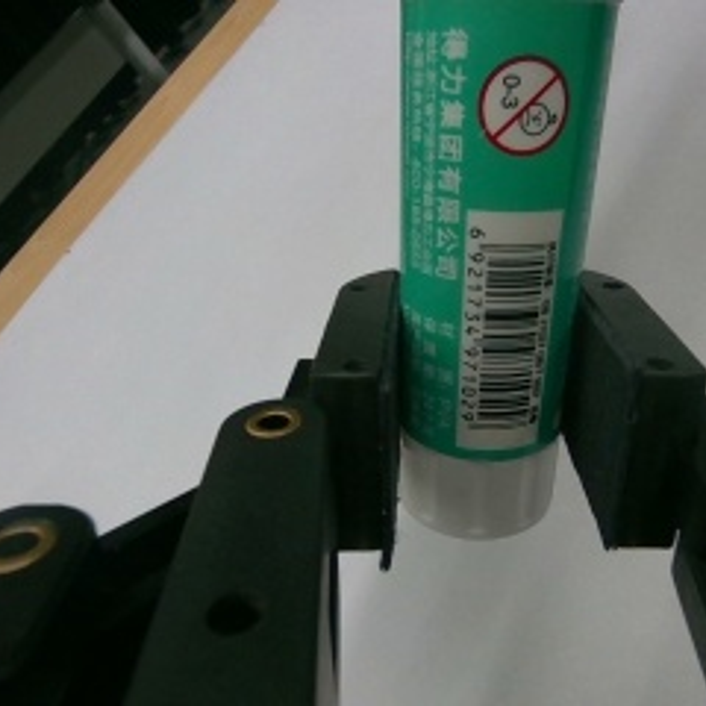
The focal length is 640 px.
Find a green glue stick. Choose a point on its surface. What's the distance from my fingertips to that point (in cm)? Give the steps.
Where the fingertips would meet: pixel (493, 389), depth ≈ 11.2 cm
Green glue stick: pixel (501, 57), depth ≈ 7.4 cm
Ahead = object depth - fingertip depth = 7.4 - 11.2 = -3.8 cm
Right of the fingertips ≈ -0.3 cm
Down from the fingertips ≈ -4.1 cm
Total distance = √(ahead² + right² + down²) = √((-3.8)² + (-0.3)² + (-4.1)²) = 5.6 cm
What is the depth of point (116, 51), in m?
1.599
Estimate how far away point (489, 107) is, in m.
0.076
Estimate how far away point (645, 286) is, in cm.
19.8
